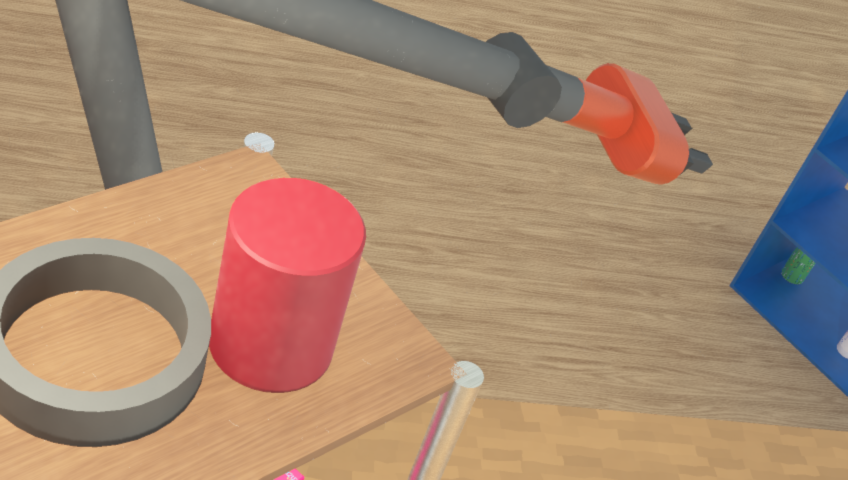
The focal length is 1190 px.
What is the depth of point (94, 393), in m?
0.473
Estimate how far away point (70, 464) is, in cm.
47.5
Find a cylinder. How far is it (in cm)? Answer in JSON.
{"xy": [284, 283], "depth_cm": 47.4}
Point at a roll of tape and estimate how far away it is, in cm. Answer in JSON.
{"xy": [113, 408], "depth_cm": 47.0}
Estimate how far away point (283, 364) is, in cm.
50.9
